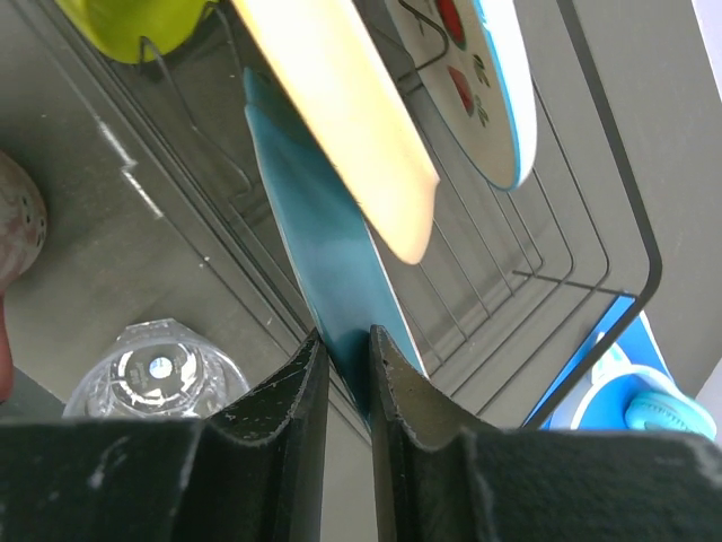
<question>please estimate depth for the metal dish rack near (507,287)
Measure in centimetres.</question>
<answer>About 41.4cm.</answer>
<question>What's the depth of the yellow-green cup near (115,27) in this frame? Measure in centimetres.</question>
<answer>About 19.9cm.</answer>
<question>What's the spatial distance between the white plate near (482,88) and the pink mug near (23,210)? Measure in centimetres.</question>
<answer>About 24.1cm.</answer>
